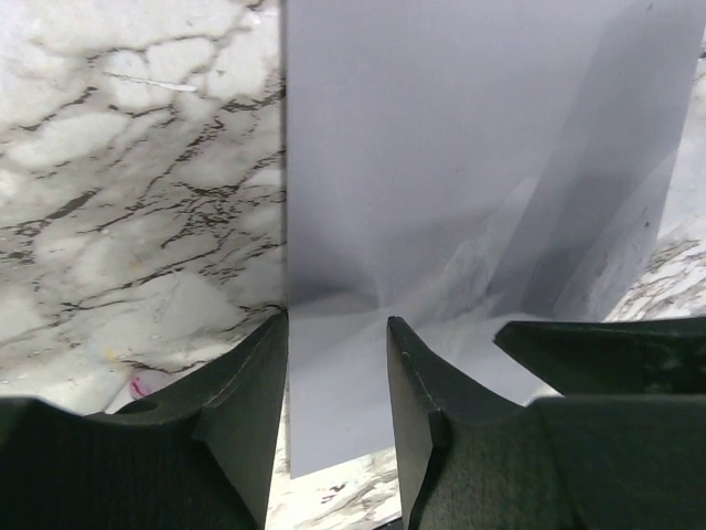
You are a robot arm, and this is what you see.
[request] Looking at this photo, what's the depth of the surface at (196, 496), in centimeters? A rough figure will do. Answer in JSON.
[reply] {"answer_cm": 6}
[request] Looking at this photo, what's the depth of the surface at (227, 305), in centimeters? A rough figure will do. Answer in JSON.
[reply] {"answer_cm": 14}
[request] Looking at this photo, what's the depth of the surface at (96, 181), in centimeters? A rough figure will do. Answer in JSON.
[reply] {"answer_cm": 10}
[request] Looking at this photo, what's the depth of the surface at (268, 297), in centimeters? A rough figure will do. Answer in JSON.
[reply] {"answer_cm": 14}
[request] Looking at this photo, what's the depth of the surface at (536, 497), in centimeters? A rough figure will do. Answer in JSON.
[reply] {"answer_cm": 3}
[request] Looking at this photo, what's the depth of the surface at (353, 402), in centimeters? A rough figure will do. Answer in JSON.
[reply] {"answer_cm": 20}
